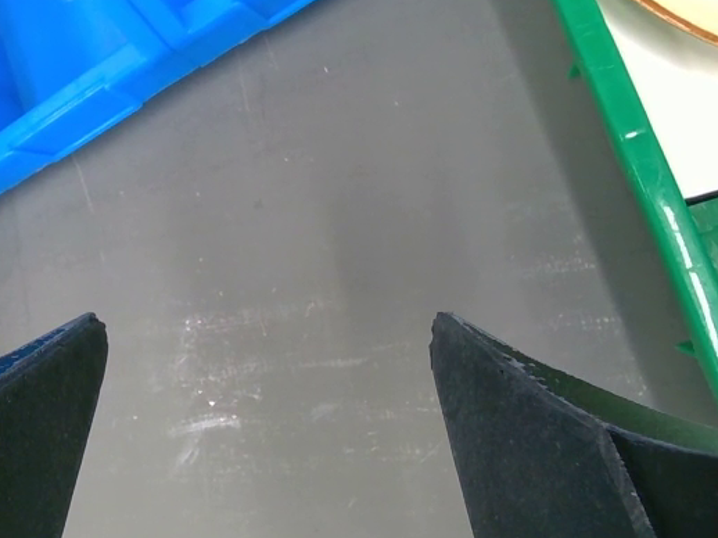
What is the fingertip distance to the green tray @ (689, 232) in cm? Digits only.
14.8

How far forward must the end effector still travel before its fingertips draw level with the blue bin @ (2, 36) in cm? Digits only.
27.7

left shift needed to align gripper with the blue bin @ (2, 36)?
Yes

